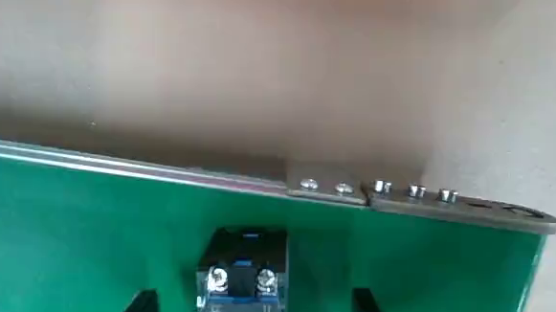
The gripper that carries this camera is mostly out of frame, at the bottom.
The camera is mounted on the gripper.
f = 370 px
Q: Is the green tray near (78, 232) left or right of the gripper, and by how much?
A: 3.1 in left
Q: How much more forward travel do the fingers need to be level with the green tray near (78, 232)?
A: 0.4 in
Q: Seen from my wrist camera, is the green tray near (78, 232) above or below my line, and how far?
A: 1.0 in up
